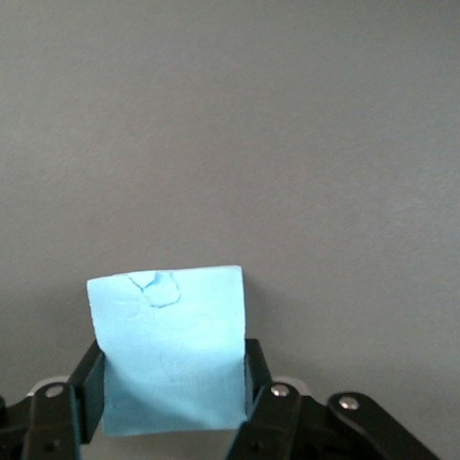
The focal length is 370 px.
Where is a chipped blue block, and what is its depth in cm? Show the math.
Location: (170, 326)
Opposite edges: (164, 270), (174, 431)
Size in pixels = sqrt((174 - 164)^2 + (431 - 270)^2) = 161 px
Real size ≈ 6.6 cm
Distance = focal length * real size / size in pixels = 370 * 6.6 / 161 = 15.2 cm
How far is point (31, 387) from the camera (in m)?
0.197
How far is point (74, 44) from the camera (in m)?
0.209
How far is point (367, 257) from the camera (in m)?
0.196
